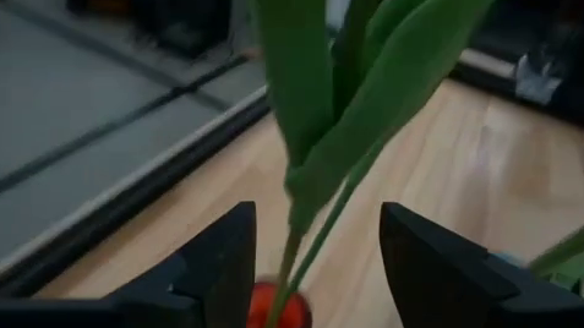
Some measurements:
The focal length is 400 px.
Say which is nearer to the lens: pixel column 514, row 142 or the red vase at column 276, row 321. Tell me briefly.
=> The red vase at column 276, row 321 is nearer the lens.
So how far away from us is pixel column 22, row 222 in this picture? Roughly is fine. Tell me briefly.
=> Its depth is about 129 centimeters.
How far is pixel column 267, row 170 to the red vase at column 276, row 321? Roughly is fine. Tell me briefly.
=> ~25 centimeters
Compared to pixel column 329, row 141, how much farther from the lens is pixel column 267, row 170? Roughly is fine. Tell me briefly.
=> It's 30 centimeters farther away.
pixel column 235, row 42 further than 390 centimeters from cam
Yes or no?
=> No
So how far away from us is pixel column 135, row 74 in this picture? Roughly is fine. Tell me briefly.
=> That's 209 centimeters.
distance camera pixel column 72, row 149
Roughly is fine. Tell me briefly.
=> It's 157 centimeters away.
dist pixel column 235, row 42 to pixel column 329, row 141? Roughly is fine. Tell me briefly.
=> Best guess: 264 centimeters.
